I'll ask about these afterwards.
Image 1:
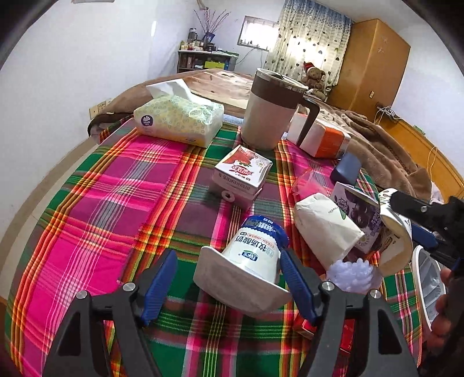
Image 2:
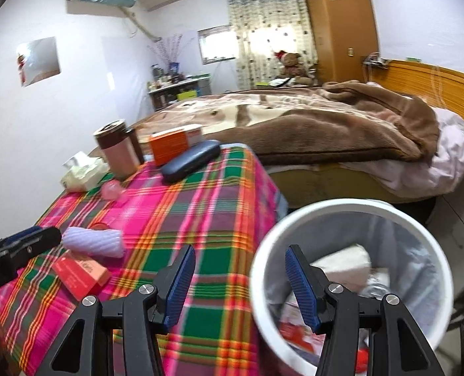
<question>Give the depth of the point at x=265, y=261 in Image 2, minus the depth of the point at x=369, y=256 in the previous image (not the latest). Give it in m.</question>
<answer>0.061 m.</answer>
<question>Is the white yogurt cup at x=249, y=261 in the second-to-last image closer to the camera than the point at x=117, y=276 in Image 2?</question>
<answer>Yes.</answer>
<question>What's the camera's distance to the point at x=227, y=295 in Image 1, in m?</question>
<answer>0.112 m.</answer>
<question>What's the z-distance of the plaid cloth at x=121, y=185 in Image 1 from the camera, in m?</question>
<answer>0.182 m.</answer>
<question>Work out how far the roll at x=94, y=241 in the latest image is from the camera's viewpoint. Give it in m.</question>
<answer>0.220 m.</answer>
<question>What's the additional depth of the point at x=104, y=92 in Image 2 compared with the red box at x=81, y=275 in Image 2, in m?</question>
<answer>1.362 m.</answer>
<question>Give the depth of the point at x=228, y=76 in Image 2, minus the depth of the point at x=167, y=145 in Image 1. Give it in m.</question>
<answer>2.208 m.</answer>
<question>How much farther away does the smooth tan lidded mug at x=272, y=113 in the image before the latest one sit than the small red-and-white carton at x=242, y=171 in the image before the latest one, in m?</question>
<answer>0.059 m.</answer>
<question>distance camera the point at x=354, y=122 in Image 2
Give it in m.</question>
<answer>0.550 m.</answer>
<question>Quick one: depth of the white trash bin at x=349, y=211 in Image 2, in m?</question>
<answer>0.249 m.</answer>
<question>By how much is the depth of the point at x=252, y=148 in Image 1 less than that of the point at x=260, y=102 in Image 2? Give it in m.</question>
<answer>0.970 m.</answer>
